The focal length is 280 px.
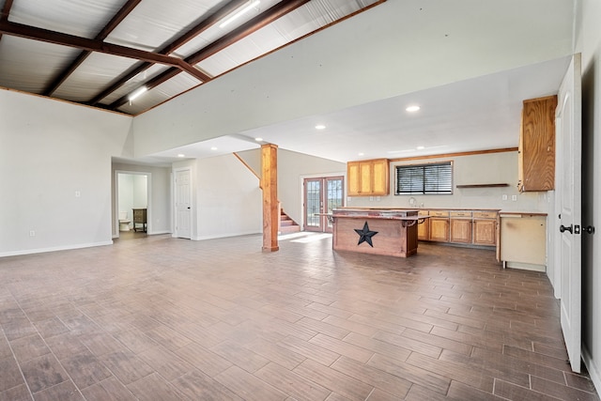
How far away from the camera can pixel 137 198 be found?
38.9 ft

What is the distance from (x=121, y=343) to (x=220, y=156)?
7.04 meters

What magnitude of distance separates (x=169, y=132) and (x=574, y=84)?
6760 mm

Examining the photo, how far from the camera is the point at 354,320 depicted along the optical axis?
2.52 meters

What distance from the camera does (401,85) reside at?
10.2 feet

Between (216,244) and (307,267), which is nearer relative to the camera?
(307,267)

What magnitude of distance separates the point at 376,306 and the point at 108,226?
718 cm

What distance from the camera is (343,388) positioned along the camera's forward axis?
1616 millimetres

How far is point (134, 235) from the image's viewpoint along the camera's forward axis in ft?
30.2

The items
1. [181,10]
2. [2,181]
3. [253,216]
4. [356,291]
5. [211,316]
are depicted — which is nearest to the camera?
[211,316]

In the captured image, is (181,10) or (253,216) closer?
(181,10)

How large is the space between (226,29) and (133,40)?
1761 mm

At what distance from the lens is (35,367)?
1.86 meters

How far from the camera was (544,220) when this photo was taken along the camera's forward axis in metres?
4.05

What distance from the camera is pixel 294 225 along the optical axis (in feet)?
32.8

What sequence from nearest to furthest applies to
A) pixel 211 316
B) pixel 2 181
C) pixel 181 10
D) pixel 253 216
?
pixel 211 316, pixel 181 10, pixel 2 181, pixel 253 216

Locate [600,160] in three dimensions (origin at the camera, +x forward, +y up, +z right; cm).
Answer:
(163, 24, 175)

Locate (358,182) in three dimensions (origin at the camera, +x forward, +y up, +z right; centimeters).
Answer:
(832, 53, 173)

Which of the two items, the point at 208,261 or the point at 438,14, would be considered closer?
the point at 438,14

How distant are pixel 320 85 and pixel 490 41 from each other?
1.90m

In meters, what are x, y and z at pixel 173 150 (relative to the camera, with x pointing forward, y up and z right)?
(6.72, 1.20, -3.07)

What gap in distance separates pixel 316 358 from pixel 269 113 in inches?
140

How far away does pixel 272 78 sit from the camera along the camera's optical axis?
4.29 m
